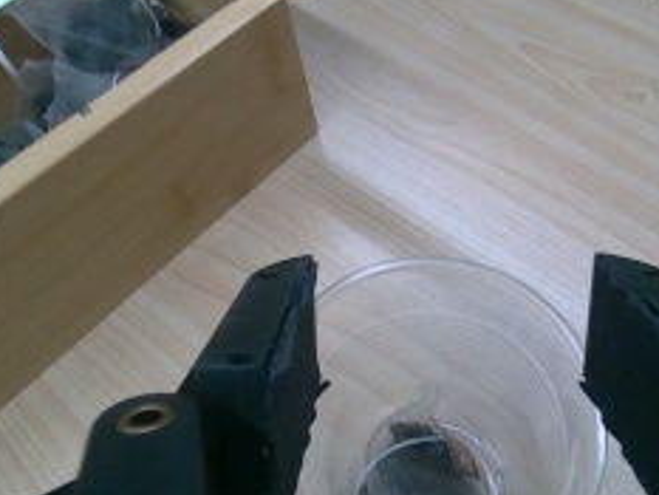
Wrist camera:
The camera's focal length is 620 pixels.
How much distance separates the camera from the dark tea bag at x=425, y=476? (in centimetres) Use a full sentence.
The estimated depth of the dark tea bag at x=425, y=476 from the camera is 17.9 cm.
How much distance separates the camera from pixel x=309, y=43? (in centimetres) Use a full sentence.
The estimated depth of pixel x=309, y=43 from the camera is 31.8 cm.
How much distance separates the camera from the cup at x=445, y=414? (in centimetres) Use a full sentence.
The estimated depth of the cup at x=445, y=414 from the camera is 21.0 cm.
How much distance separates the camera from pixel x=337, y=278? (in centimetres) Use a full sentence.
The estimated depth of pixel x=337, y=278 from the camera is 24.6 cm.
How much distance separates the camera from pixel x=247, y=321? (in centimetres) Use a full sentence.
The estimated depth of pixel x=247, y=321 from the camera is 8.4 cm.
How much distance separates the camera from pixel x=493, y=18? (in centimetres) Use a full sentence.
The estimated depth of pixel x=493, y=18 from the camera is 31.0 cm.
